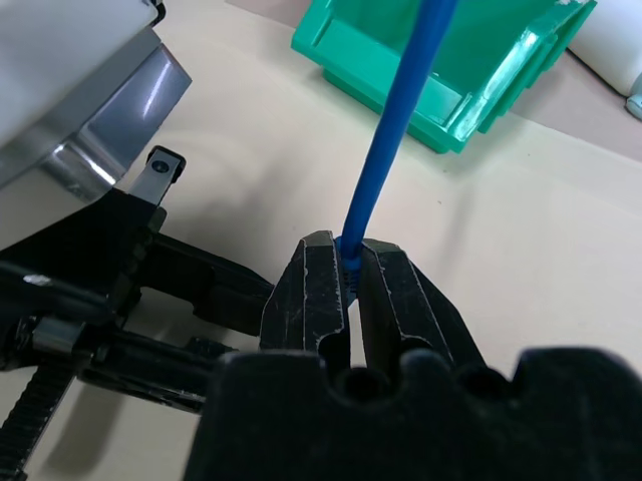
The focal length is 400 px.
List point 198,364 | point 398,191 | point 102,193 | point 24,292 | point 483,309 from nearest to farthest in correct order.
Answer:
point 102,193 → point 24,292 → point 198,364 → point 483,309 → point 398,191

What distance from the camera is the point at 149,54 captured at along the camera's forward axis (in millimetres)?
80

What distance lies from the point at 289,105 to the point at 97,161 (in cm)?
18.9

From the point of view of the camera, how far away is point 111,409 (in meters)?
0.135

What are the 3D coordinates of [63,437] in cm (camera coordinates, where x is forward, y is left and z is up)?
(12.9, 8.3, -6.6)

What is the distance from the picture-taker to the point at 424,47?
0.226 feet

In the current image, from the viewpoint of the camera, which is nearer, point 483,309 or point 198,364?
point 198,364

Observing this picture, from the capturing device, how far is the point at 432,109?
213mm

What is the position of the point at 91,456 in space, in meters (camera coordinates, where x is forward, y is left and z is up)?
(0.127, 0.073, -0.071)

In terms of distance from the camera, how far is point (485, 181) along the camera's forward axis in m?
0.230

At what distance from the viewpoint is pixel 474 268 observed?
19.3 cm

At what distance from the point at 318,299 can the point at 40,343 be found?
0.270 feet

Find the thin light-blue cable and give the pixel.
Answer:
[385, 150]

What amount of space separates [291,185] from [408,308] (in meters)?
0.143

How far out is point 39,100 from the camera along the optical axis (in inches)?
2.40

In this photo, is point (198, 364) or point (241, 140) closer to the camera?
point (198, 364)

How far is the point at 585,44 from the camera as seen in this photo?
0.943ft
